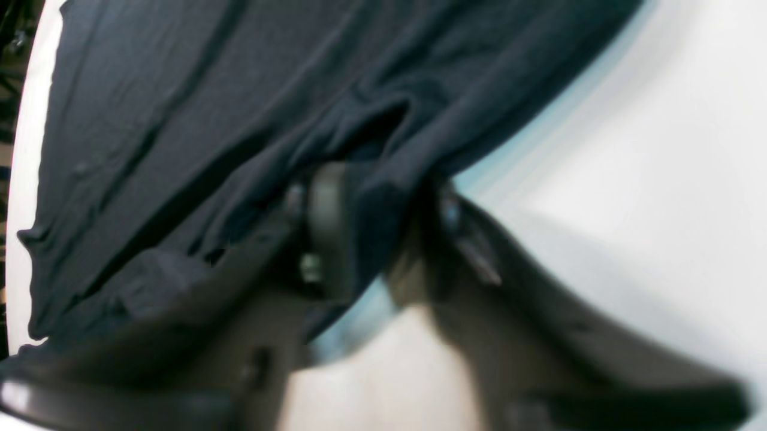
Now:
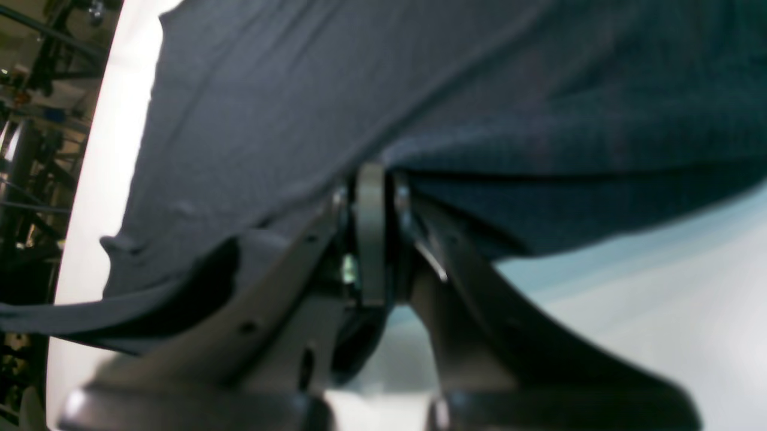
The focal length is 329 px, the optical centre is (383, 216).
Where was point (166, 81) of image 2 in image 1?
[61, 60]
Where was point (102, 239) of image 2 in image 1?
[18, 234]
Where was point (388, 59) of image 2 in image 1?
out of view
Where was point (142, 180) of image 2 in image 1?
[46, 164]
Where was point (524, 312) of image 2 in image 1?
on the gripper
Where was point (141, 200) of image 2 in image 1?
[47, 183]
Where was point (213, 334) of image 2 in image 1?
on the gripper
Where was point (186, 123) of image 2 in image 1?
[78, 88]
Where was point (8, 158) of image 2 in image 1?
out of view
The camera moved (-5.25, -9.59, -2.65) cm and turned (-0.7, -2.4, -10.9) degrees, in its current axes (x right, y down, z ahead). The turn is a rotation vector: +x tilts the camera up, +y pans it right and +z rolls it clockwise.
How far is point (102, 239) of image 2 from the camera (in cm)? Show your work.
Match in image 1: (18, 234)
Lens distortion: too large to triangulate
Depth by eye ≈ 45.0 cm
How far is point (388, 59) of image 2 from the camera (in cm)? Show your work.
Match in image 1: out of view, so can't triangulate
Depth by eye ≈ 24.9 cm
